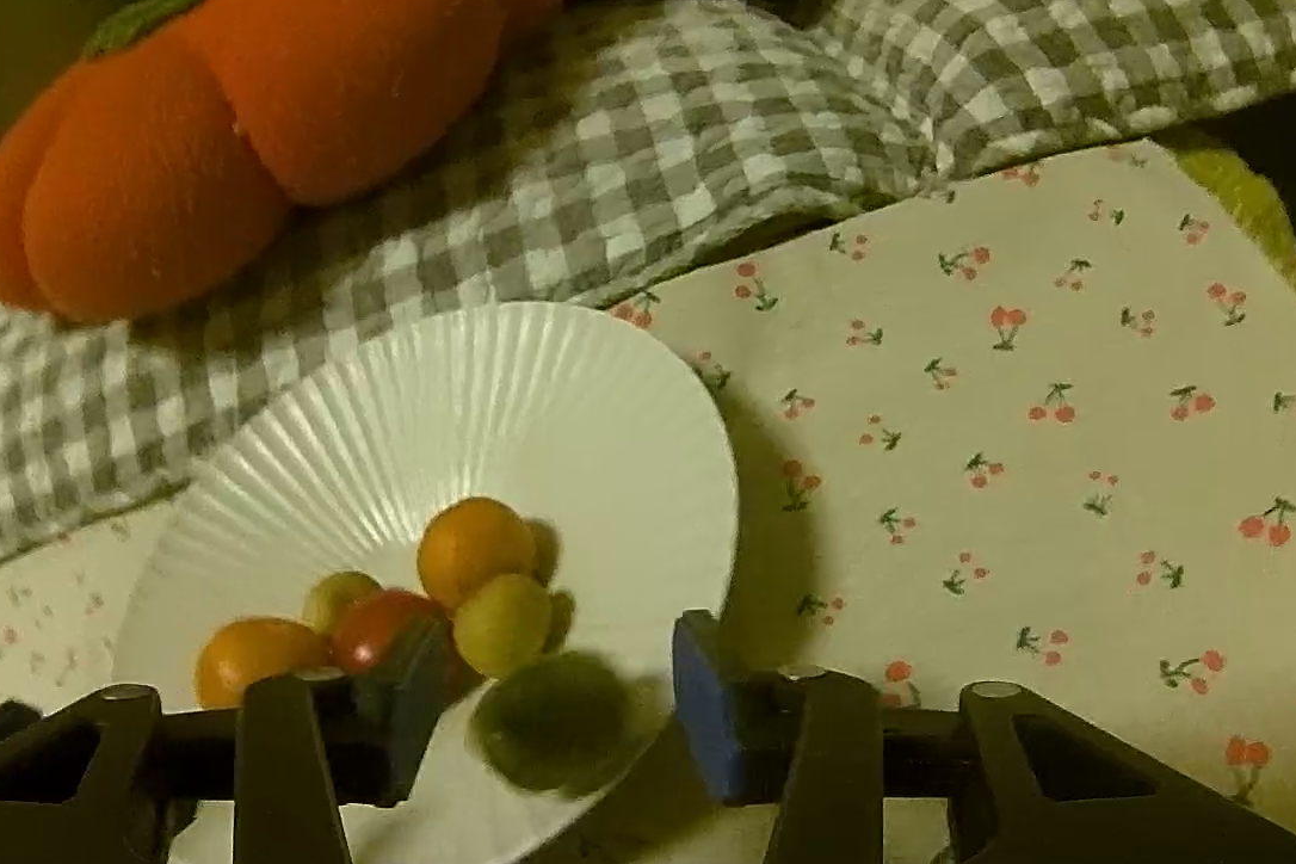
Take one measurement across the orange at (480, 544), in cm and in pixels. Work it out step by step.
Actual size ~ 3.5 cm
Edge pixels: (417, 571), (527, 525)
Size in pixels = sqrt((527 - 417)**2 + (571 - 525)**2) = 119 px
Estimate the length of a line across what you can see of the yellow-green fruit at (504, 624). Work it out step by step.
Actual size ~ 2.5 cm
Edge pixels: (479, 587), (529, 662)
Size in pixels = sqrt((529 - 479)**2 + (662 - 587)**2) = 90 px
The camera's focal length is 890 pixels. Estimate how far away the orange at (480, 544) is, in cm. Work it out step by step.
Distance from the camera = focal length * actual size / size in pixels = 890 * 3.5 / 119 = 26.2 cm
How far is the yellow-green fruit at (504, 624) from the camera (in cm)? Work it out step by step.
Distance from the camera = focal length * actual size / size in pixels = 890 * 2.5 / 90 = 24.7 cm
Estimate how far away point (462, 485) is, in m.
0.30
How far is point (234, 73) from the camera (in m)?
0.33
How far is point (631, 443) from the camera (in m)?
0.26
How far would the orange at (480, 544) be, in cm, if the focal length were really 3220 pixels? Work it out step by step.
Distance from the camera = focal length * actual size / size in pixels = 3220 * 3.5 / 119 = 94.7 cm
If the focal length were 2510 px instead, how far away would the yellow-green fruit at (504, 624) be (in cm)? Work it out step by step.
Distance from the camera = focal length * actual size / size in pixels = 2510 * 2.5 / 90 = 69.7 cm
